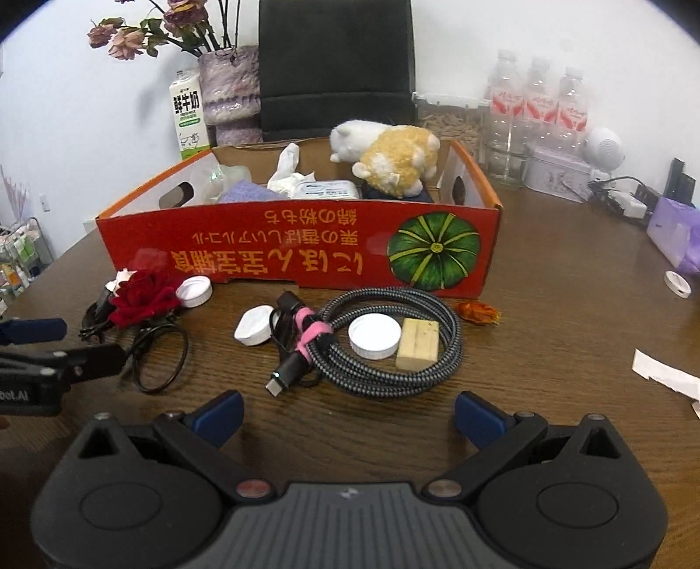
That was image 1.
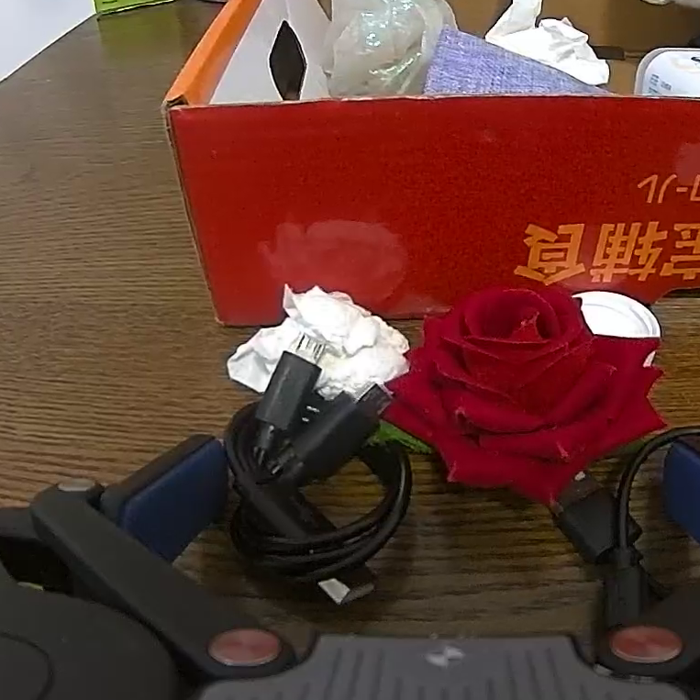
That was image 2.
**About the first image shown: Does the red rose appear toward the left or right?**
left

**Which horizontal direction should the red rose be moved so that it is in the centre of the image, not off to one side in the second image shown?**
left

